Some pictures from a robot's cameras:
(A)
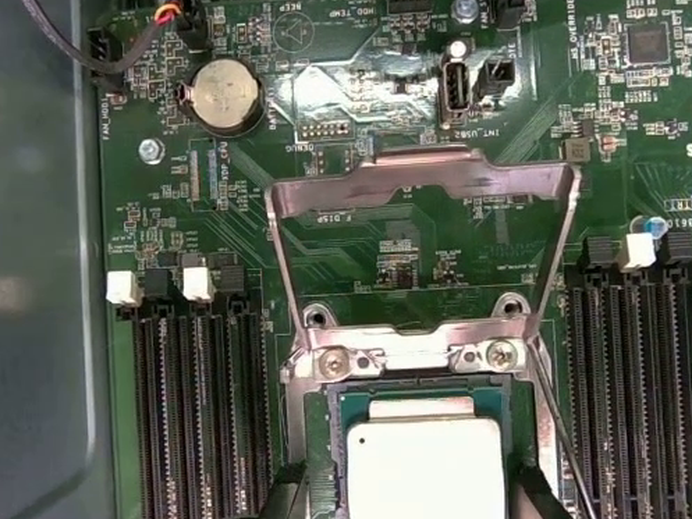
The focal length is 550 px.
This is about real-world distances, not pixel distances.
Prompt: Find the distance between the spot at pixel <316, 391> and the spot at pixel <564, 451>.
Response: Around 7.0 centimetres.

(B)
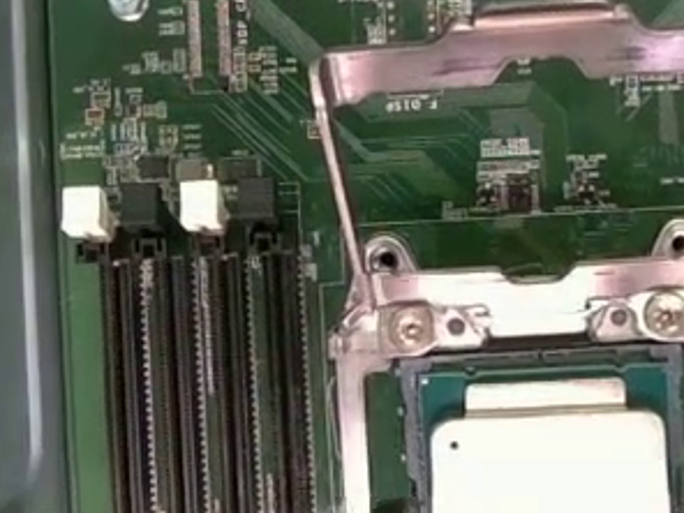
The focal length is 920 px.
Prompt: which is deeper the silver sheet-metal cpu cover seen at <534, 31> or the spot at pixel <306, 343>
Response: That would be the spot at pixel <306, 343>.

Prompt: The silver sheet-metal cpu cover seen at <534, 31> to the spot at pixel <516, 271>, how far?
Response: It comes to 6.8 centimetres.

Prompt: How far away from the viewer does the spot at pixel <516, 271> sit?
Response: About 16.9 centimetres.

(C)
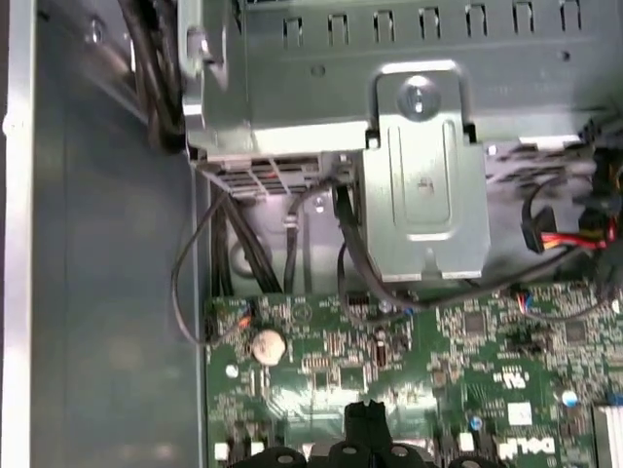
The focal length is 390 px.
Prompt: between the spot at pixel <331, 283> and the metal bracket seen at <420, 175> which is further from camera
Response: The spot at pixel <331, 283> is the more distant one.

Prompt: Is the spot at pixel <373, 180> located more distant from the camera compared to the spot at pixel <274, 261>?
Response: nope

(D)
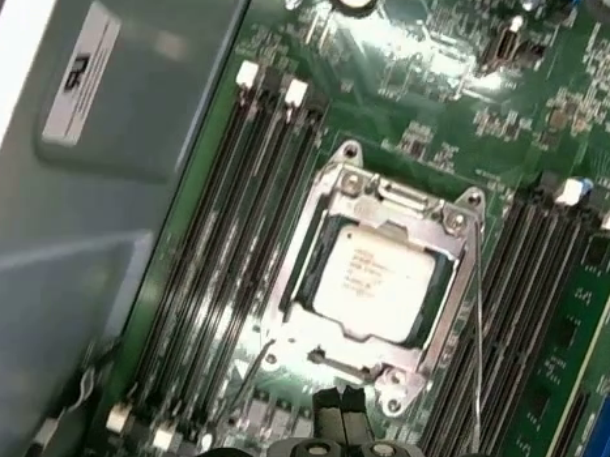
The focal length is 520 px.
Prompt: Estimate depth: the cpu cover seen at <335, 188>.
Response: Maybe 21.4 centimetres.

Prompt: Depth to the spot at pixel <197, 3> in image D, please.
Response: The spot at pixel <197, 3> in image D sits about 16.1 centimetres away.

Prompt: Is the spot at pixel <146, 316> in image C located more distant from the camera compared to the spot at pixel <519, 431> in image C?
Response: nope

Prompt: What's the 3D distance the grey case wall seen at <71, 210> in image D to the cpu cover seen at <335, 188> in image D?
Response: My estimate is 11.2 centimetres.

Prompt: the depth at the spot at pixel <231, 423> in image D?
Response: Around 22.4 centimetres.

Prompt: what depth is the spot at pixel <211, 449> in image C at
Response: Approximately 22.9 centimetres.

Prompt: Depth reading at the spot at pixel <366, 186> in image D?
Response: Somewhere near 21.6 centimetres.

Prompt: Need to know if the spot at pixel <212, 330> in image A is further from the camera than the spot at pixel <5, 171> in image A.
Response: yep

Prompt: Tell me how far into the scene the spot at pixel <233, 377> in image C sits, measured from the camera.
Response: Depth: 23.1 centimetres.

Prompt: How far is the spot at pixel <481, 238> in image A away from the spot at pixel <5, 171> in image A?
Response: It's about 12.2 centimetres.

